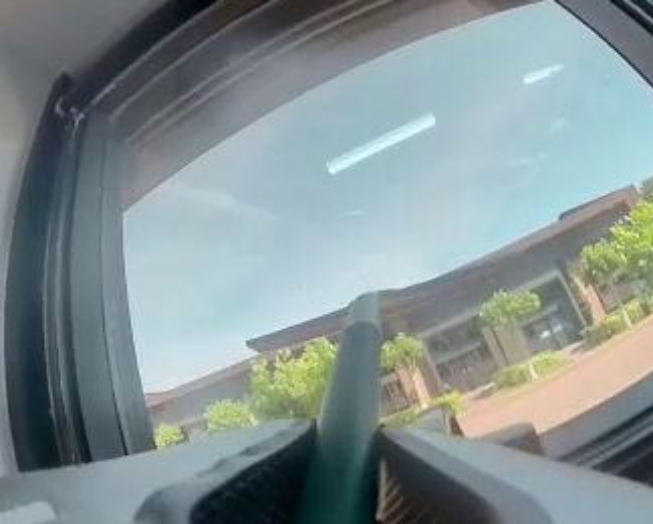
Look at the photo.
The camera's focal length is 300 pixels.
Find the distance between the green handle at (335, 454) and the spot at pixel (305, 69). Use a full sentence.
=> The straight-line distance between the green handle at (335, 454) and the spot at pixel (305, 69) is 56.0 cm.
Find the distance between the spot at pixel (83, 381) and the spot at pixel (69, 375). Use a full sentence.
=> The straight-line distance between the spot at pixel (83, 381) and the spot at pixel (69, 375) is 2.2 cm.
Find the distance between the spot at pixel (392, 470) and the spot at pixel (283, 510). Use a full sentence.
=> The straight-line distance between the spot at pixel (392, 470) and the spot at pixel (283, 510) is 3.7 cm.
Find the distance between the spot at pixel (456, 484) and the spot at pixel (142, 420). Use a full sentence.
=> The straight-line distance between the spot at pixel (456, 484) and the spot at pixel (142, 420) is 44.4 cm.
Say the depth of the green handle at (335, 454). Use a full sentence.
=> Judging by eye, the green handle at (335, 454) is 9.2 cm from the camera.
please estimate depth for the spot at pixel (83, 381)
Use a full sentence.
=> The distance from the camera to the spot at pixel (83, 381) is 31.3 cm.
